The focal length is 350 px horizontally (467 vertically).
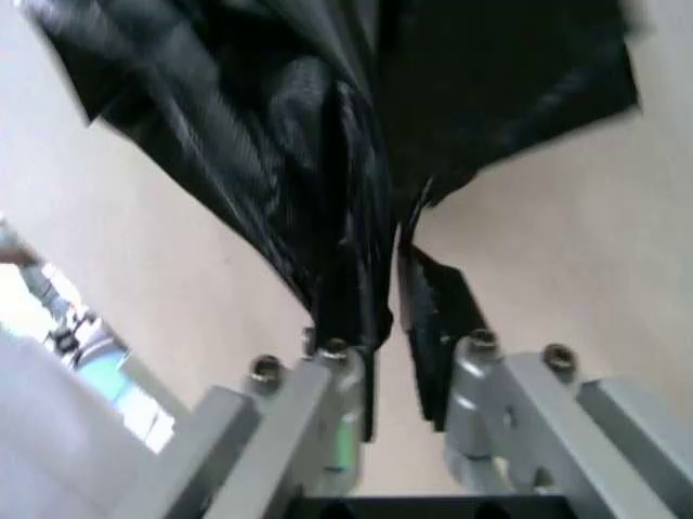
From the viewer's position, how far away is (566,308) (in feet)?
1.13

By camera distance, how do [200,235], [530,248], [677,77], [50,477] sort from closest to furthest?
[677,77], [530,248], [200,235], [50,477]

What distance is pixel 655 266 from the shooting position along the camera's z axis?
30.2 cm

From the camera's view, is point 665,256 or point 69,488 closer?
point 665,256

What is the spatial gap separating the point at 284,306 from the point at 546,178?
30.8 centimetres

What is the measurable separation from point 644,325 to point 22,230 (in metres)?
0.76

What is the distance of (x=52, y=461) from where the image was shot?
0.87 metres

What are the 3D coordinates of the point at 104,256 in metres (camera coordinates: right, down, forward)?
(-0.344, -0.004, 0.502)

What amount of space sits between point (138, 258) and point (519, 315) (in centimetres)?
49.1

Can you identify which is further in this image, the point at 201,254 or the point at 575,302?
the point at 201,254

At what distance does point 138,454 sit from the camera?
1006 mm

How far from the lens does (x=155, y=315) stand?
53.7 cm

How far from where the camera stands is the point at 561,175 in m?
0.29

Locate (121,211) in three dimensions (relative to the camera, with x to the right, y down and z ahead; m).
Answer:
(-0.291, -0.049, 0.458)

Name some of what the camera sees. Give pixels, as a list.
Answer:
- garbage bag [325,131]

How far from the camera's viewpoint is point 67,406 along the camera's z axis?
933 millimetres

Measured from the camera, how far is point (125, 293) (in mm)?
524

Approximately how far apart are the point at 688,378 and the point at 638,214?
161 millimetres
